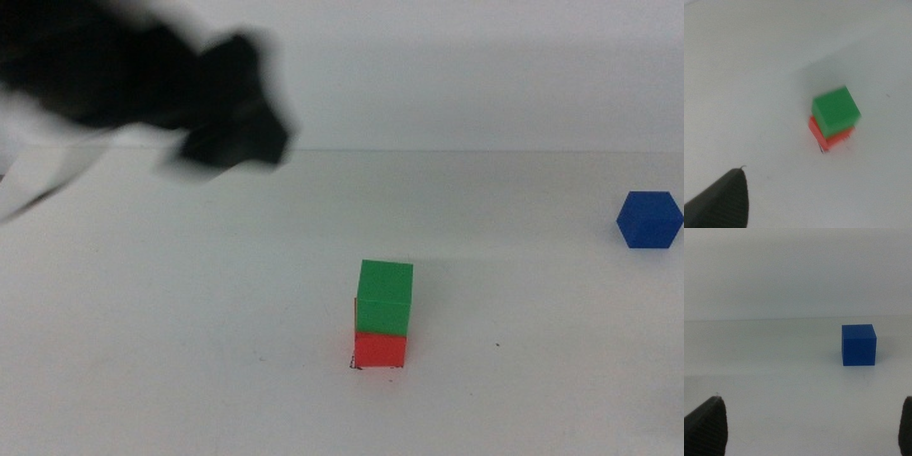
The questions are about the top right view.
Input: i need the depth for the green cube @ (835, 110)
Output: about 36.8 cm
